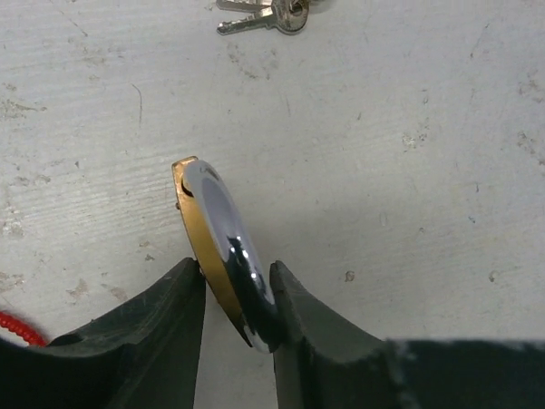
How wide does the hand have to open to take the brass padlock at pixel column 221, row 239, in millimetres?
18
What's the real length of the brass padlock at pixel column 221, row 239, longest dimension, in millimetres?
68
